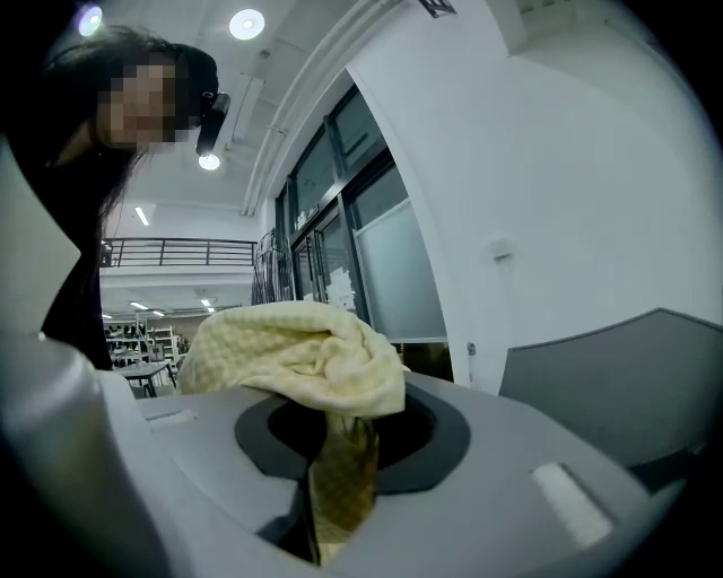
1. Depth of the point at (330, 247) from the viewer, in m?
2.26 metres
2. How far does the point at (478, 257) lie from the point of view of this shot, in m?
0.74 metres
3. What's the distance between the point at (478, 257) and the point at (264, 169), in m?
4.68 metres
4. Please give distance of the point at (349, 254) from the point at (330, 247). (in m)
0.53 metres
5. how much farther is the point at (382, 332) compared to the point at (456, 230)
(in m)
0.85 metres
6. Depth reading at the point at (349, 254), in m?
1.84 metres
